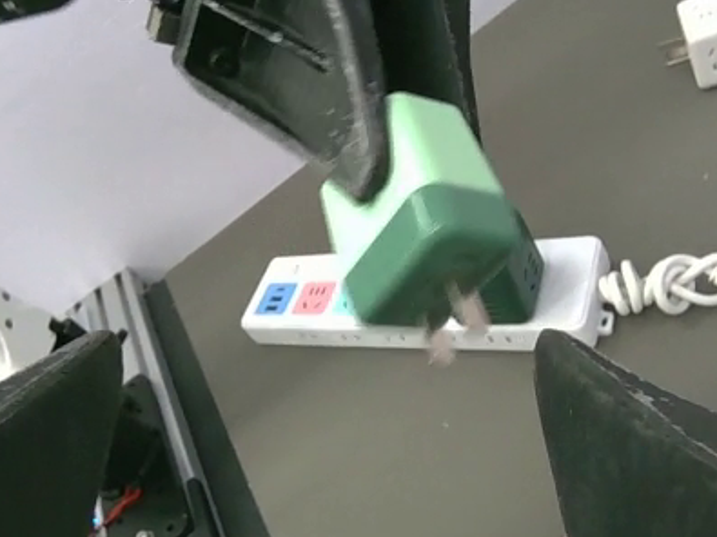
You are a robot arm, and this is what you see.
To have a horizontal scan of the image reach the white power strip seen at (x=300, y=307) only after the light green plug, should it begin at the left or right edge?

right

Suppose a radar at the camera lens pinged once. Would the echo off the light green plug arrive after the echo off the white power strip?

no

After turning the image a quarter turn clockwise, would the light green plug sit above or below the white power strip?

below

